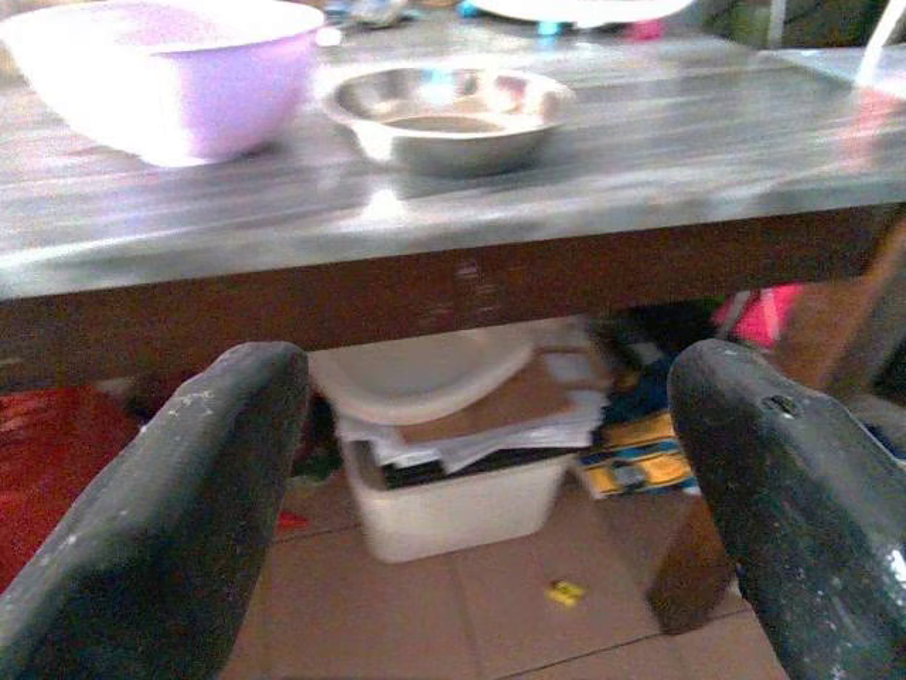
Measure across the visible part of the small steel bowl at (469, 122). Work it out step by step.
Physical span ≈ 12.0 cm
Opposite edges: (326, 112), (554, 128)
Apparent span = √((554 − 326)² + (128 − 112)²) = 229 px
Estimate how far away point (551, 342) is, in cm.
94.2
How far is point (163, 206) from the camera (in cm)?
27.4
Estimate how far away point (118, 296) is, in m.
0.290
